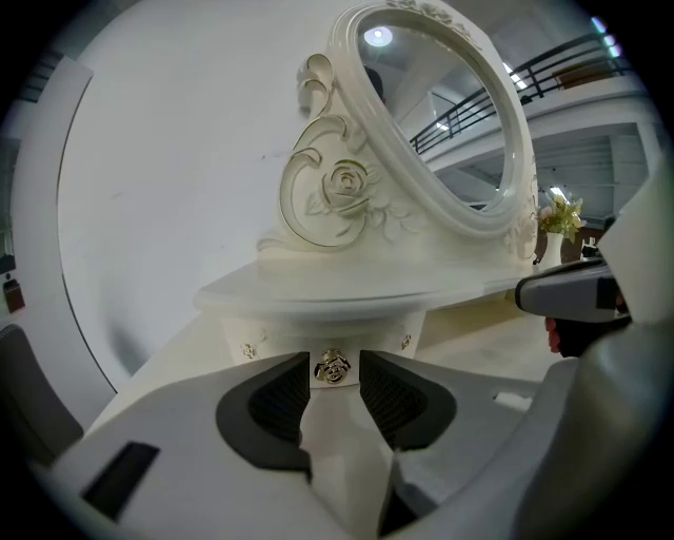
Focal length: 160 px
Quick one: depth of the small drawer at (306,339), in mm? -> 101 mm.
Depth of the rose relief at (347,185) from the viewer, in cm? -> 17.3 cm.
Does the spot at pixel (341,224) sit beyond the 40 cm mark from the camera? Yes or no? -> No.
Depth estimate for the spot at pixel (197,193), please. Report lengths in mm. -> 184 mm.
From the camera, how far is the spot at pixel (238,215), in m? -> 0.203 m.
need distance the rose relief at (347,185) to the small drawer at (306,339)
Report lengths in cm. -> 16.7 cm.
